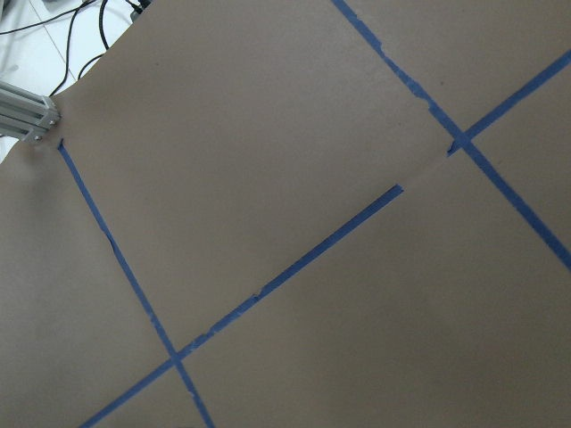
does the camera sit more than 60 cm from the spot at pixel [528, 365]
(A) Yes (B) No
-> B
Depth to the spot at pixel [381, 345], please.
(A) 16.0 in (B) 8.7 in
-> A
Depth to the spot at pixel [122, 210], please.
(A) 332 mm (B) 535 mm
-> B
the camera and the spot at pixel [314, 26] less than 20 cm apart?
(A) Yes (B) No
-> B
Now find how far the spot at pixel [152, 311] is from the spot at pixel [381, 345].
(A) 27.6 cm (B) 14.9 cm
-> A
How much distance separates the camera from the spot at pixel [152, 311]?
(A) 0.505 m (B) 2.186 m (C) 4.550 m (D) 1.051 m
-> A
